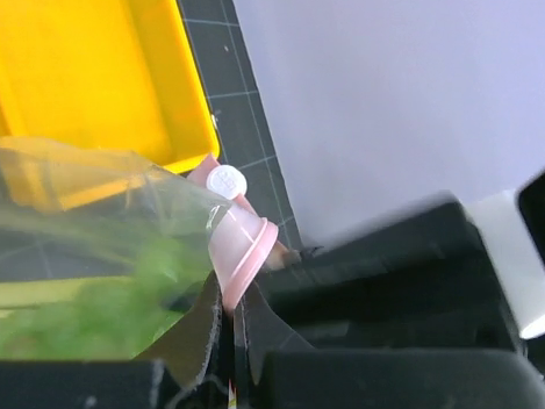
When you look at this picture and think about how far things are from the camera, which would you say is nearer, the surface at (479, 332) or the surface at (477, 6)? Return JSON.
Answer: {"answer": "surface at (479, 332)"}
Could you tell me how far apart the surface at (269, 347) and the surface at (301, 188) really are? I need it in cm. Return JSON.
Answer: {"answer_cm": 75.2}
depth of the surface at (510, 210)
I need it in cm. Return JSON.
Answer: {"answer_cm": 19.7}
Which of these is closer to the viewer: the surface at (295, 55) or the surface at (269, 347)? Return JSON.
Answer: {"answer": "surface at (269, 347)"}
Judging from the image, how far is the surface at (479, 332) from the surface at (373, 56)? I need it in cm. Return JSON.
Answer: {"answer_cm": 61.2}
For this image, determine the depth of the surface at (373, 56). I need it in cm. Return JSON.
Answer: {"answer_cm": 71.5}
